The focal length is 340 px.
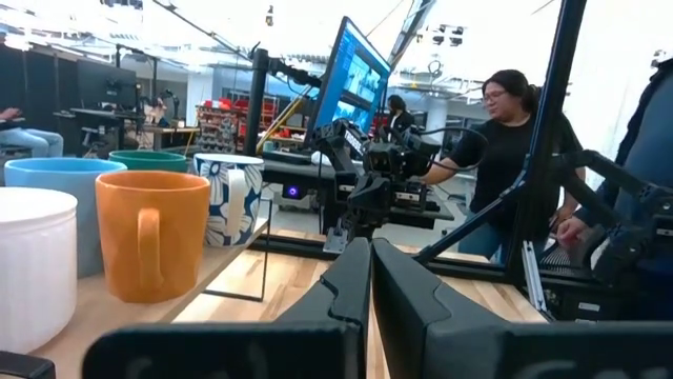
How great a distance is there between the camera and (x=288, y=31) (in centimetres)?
414.5

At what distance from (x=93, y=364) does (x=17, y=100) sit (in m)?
4.286

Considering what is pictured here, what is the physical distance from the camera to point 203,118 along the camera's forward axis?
4.074 metres

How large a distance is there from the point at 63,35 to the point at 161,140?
1922 millimetres

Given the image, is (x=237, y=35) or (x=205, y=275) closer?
(x=205, y=275)

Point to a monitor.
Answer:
(352, 73)

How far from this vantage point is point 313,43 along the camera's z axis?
4155mm

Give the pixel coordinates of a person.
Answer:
(505,147)

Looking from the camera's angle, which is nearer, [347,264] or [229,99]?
[347,264]

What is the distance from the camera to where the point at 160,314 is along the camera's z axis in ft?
0.859

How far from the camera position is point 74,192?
27.4 centimetres

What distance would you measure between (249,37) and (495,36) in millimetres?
2946

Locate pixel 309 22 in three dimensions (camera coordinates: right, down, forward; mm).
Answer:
(-360, -2047, 4088)

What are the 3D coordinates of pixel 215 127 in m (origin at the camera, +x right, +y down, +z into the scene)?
(-1.489, -0.773, 4.065)

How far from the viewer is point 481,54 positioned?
3.997 m

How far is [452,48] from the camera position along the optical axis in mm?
4030

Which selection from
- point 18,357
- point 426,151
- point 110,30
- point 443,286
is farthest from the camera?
point 110,30

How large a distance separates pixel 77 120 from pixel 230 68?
68.96 inches

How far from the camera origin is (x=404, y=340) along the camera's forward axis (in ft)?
0.229
